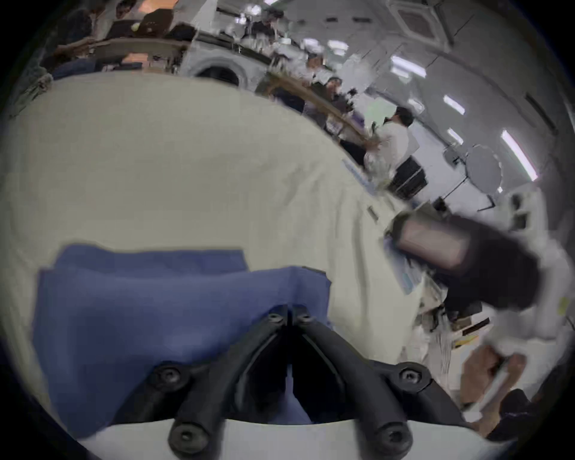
Does the gap between the lens and point (x=322, y=89) exceed 300 cm? (Y/N)
N

I want to know how far point (x=337, y=85) is from the camera.
130 cm

Tell me the distance from the viewpoint to point (x=321, y=87).
129 cm

Tell me how far it is between point (x=321, y=87) and point (x=337, y=85).
19 cm

